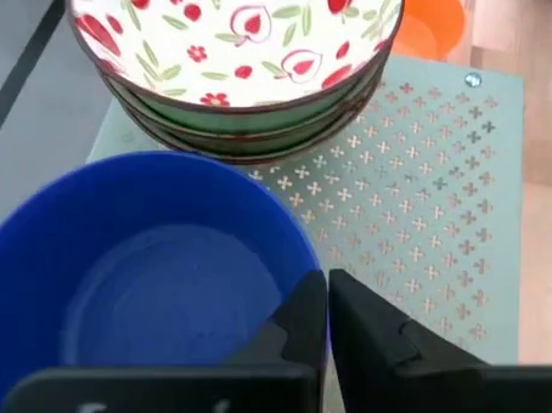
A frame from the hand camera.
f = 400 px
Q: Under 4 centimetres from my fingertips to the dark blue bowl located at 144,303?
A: No
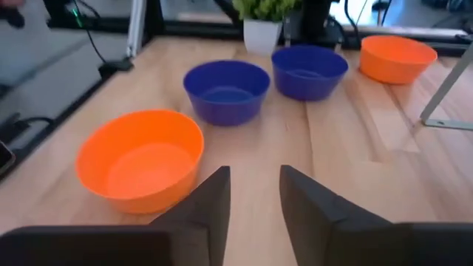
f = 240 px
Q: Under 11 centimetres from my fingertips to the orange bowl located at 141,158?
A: No
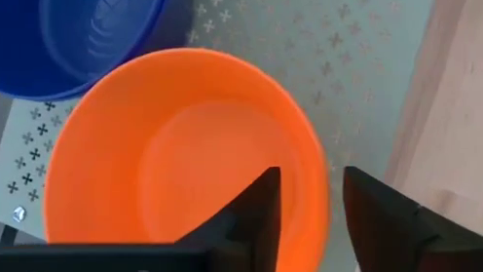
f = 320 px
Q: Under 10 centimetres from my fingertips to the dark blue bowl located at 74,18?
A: No
